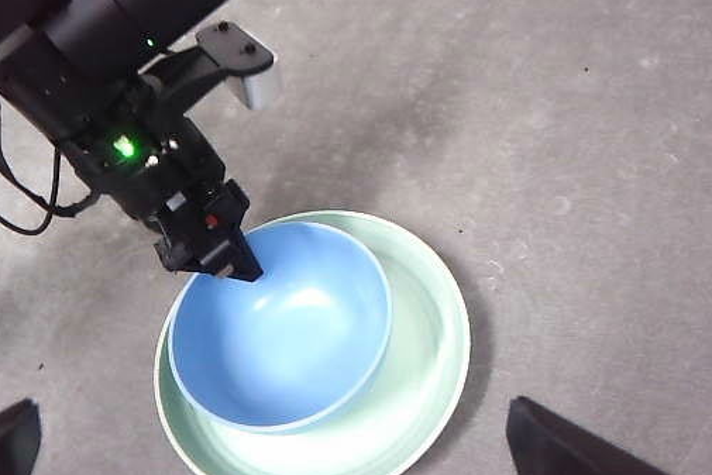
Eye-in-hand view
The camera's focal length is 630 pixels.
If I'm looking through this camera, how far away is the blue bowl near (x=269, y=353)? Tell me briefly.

It's 16.6in away.

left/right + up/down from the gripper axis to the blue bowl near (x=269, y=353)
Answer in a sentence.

It's 0.1in to the left and 5.3in down in the gripper's frame.

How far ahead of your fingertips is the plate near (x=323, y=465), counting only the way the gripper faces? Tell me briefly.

Approximately 8.0in.

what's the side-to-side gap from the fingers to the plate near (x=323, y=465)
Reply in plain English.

1.1in to the right to line up with the plate near (x=323, y=465).

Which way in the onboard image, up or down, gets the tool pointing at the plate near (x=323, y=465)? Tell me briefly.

Down.

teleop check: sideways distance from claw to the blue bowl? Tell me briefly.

0.1in to the left.

